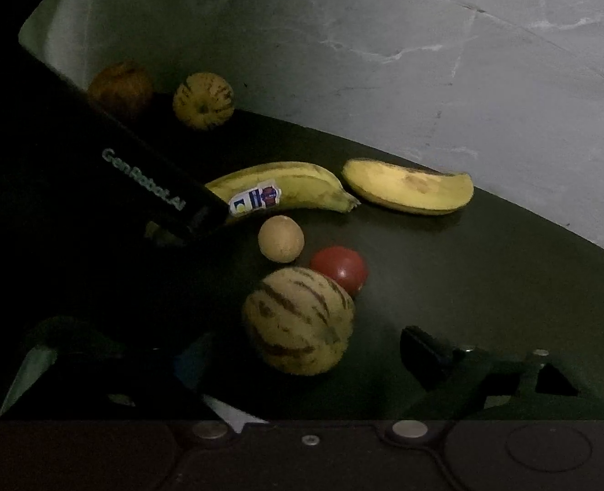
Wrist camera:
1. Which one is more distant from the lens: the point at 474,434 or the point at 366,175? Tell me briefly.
the point at 366,175
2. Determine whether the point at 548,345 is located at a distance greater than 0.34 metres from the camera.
No.
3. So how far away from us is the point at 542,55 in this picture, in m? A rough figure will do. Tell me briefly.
0.17 metres or so.
